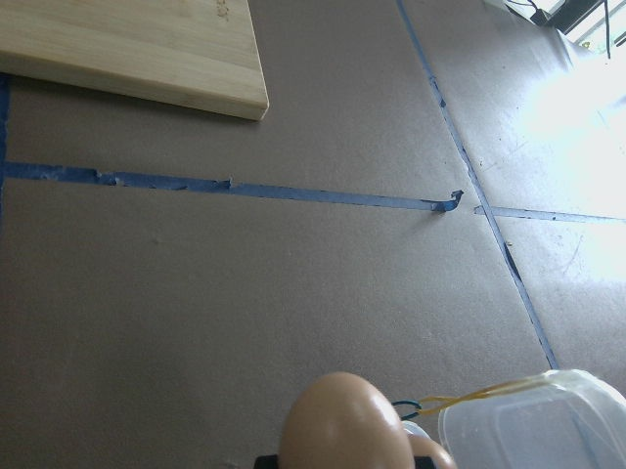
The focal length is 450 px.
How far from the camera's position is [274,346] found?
10.48 inches

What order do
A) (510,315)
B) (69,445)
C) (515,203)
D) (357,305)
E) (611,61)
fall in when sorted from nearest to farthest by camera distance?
(69,445) → (357,305) → (510,315) → (515,203) → (611,61)

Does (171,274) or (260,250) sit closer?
(171,274)

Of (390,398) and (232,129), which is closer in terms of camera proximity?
(390,398)

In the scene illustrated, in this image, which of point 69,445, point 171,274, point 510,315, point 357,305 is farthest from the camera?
point 510,315

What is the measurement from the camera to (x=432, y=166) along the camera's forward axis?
43.4cm

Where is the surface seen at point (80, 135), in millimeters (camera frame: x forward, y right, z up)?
(269, -138, 60)

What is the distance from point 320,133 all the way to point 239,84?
0.079 m

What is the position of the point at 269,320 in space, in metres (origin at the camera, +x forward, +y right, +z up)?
(0.272, -0.026, -0.050)

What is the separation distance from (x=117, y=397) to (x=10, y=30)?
21.6 cm

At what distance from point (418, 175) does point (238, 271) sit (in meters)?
0.213

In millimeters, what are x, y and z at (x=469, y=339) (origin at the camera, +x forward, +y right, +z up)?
(348, 119, -78)

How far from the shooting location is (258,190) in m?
0.316

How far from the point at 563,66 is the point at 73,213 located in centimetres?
81.1

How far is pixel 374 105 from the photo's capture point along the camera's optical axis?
0.434 meters

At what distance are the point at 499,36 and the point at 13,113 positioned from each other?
2.180 feet

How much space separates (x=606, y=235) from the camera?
54.9 centimetres

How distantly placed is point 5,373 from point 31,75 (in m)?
0.173

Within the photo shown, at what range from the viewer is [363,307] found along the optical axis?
0.313m

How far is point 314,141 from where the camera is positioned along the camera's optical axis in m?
0.368

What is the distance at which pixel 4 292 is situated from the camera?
0.693 ft

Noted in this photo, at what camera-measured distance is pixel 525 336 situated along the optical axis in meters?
0.384
